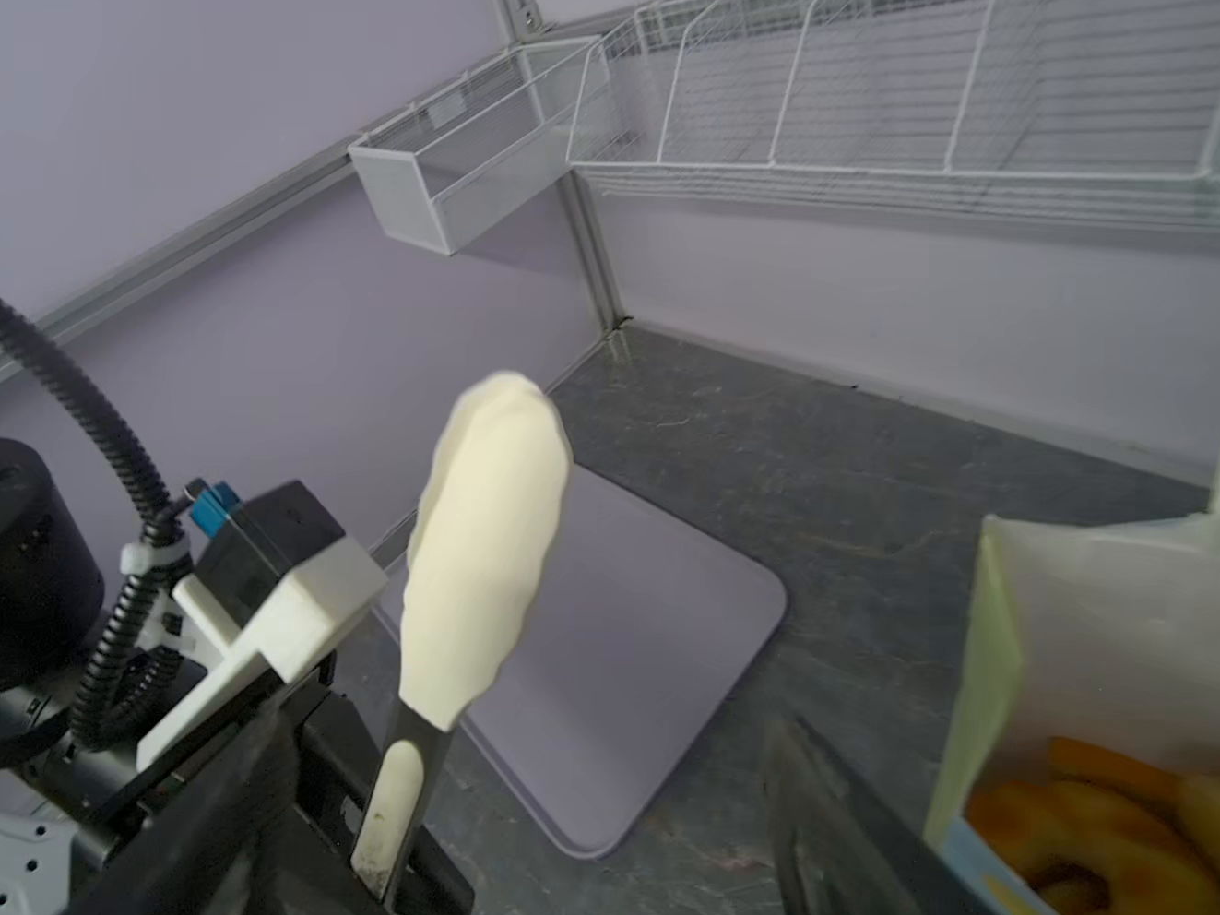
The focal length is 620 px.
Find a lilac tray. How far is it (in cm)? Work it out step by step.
Position in the image: (659, 611)
Endpoints: (531, 812), (688, 525)
Span in pixels = √((688 - 531)² + (812 - 525)²) = 327 px
Actual span ≈ 27.6 cm
Depth = focal length × actual span / span in pixels = 620 × 27.6 / 327 = 52.3 cm
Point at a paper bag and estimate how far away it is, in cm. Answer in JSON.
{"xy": [1201, 642], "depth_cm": 23.8}
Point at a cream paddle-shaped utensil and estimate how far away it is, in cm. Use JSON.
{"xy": [500, 473], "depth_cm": 15.4}
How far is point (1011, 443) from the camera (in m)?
0.569
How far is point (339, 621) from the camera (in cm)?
17.4
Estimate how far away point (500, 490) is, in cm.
15.5
